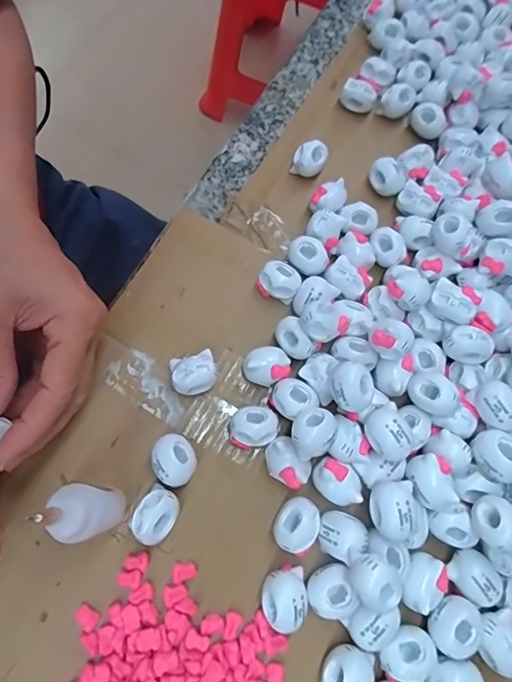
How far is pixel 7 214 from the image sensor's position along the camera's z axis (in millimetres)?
227

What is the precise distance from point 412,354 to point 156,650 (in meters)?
0.199

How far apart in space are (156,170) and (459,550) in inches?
40.61

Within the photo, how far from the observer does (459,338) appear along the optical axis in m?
0.267

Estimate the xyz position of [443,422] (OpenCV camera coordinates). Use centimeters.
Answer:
(10.1, 4.1, 26.9)

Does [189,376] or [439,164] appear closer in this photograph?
[189,376]

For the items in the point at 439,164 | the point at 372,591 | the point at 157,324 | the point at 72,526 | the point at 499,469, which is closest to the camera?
the point at 72,526

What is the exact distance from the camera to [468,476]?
0.265 meters

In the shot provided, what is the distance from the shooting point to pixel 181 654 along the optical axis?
242 millimetres

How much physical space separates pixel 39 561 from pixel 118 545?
0.132 ft

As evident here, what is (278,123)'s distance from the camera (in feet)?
1.100

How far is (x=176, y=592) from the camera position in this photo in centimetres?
25.1

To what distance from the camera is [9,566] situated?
24.7cm

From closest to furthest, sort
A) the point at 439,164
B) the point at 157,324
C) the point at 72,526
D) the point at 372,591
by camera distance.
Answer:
the point at 72,526
the point at 372,591
the point at 157,324
the point at 439,164

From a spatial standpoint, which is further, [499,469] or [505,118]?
[505,118]

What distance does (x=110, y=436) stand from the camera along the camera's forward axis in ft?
0.879

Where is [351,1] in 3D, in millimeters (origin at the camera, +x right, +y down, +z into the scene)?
(81, -290, 370)

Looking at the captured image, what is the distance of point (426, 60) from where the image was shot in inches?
13.16

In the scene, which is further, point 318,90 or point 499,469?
point 318,90

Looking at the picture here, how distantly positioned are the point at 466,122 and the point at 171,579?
34.3cm

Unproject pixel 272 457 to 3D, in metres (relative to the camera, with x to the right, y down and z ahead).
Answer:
(0.007, 0.059, 0.259)

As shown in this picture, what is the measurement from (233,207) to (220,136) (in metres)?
0.911

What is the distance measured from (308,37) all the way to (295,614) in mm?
391
